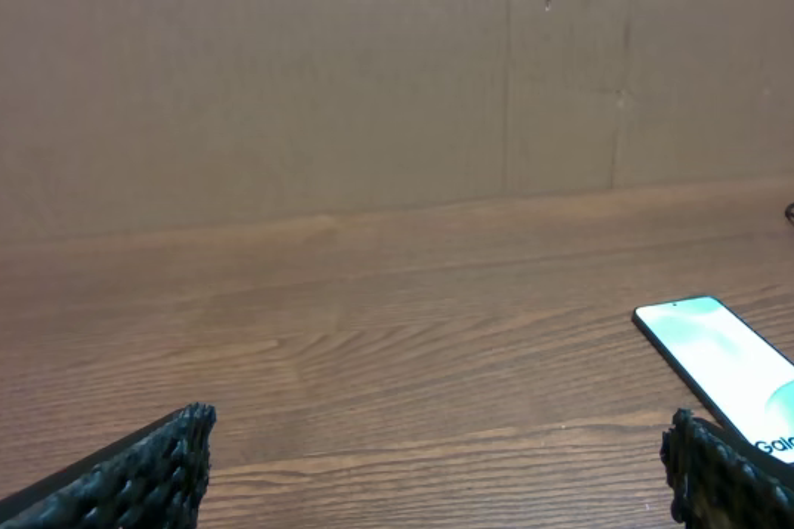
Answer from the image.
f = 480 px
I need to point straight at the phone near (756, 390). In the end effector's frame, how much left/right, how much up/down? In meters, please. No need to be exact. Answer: 0.20 meters right, 0.13 meters down
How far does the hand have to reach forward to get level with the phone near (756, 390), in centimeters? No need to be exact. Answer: approx. 17 centimeters
